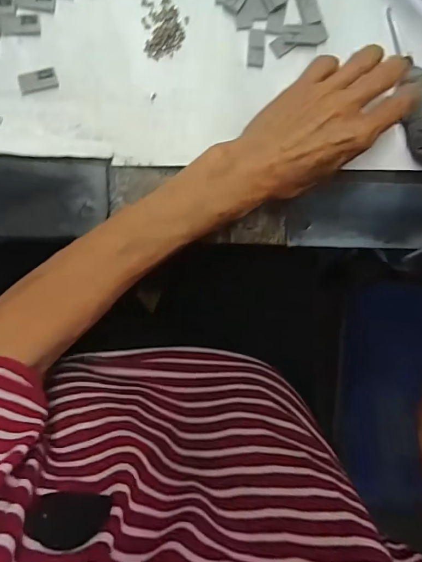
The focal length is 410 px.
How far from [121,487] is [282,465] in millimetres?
106

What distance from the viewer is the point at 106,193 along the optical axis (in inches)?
11.31

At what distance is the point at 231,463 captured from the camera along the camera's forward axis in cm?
27.8

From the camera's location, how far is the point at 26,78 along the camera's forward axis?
0.27 metres

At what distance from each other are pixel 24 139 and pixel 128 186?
0.273 ft

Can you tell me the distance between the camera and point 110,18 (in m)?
0.27

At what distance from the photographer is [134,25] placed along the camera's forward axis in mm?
274

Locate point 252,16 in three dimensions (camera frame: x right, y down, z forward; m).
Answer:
(0.032, -0.204, 0.289)

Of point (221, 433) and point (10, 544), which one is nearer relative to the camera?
point (10, 544)

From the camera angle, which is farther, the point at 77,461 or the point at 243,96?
the point at 243,96

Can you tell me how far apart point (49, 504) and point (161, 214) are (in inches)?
6.34

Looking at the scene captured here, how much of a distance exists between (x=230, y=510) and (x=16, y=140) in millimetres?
271

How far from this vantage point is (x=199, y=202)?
0.822 feet

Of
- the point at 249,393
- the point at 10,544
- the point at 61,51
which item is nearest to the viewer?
the point at 10,544

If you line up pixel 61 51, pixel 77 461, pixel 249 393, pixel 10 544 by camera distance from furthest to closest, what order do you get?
pixel 249 393 > pixel 61 51 > pixel 77 461 > pixel 10 544

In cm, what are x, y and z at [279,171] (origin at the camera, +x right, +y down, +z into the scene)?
(4.2, -7.0, 25.2)

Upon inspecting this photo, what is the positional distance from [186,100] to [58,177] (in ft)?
0.36

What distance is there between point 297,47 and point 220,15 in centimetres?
6.5

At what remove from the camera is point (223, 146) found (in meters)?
0.26

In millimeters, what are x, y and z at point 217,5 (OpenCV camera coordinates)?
(6, -211, 283)

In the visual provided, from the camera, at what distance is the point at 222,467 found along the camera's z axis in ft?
0.90

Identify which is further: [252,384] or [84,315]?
[252,384]

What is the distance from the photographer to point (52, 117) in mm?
275
